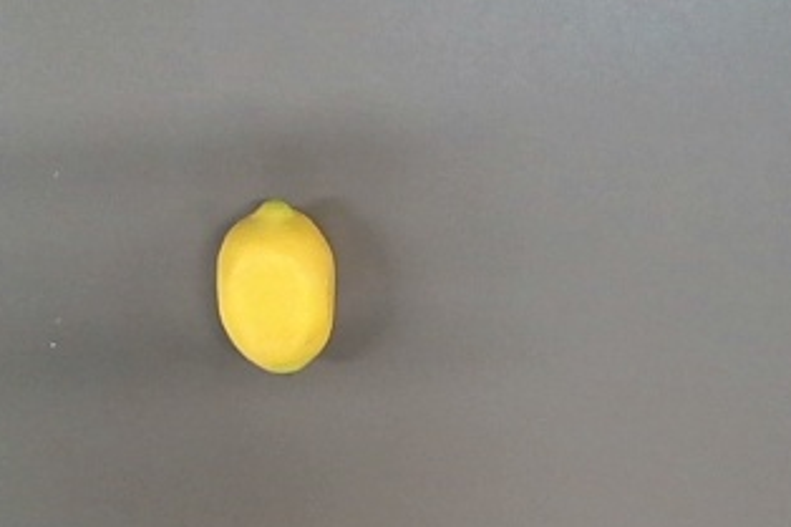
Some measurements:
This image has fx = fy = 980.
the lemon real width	6 cm
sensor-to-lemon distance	49 cm
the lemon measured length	9 cm
